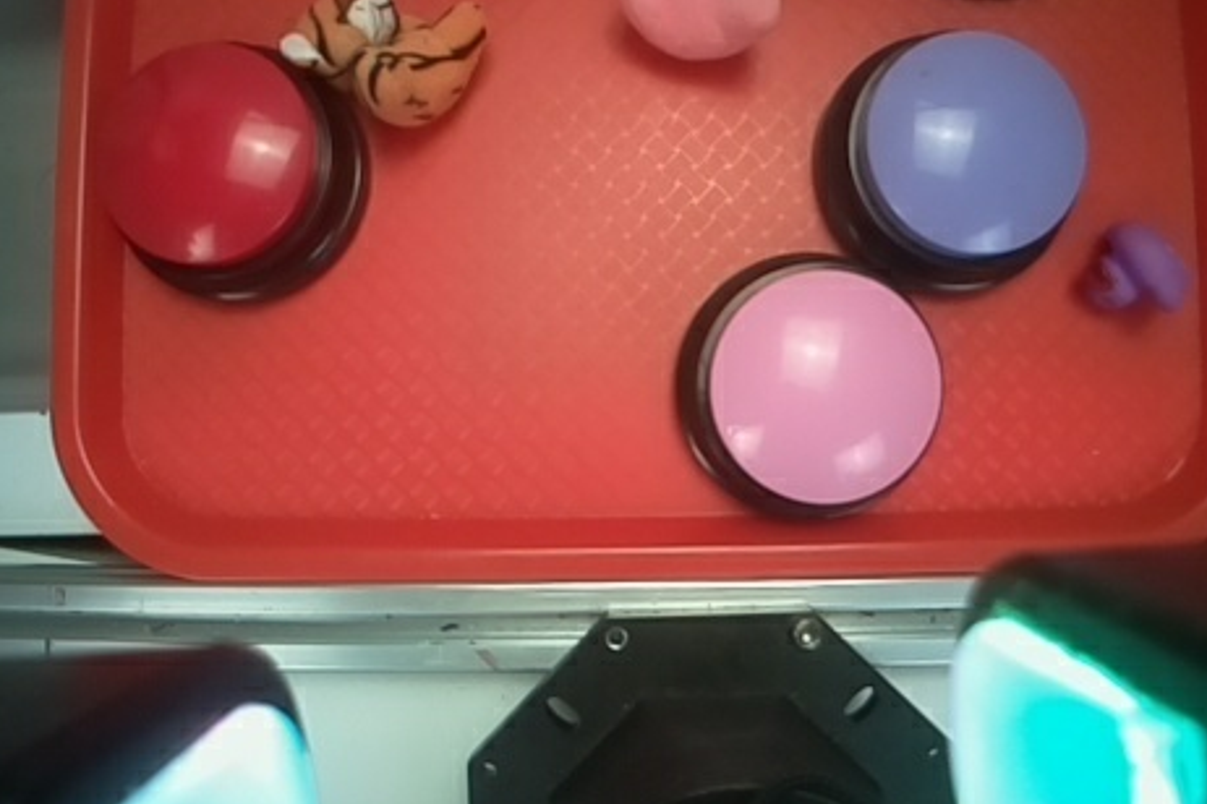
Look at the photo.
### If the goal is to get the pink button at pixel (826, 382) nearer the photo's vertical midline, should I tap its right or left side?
Right.

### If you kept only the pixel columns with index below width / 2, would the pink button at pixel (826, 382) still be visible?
No.

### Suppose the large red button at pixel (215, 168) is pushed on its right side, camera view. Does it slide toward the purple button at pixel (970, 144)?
No.

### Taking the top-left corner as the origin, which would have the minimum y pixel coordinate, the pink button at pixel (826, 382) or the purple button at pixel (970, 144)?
The purple button.

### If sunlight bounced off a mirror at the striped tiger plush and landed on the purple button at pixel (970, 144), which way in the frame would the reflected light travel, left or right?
Right.

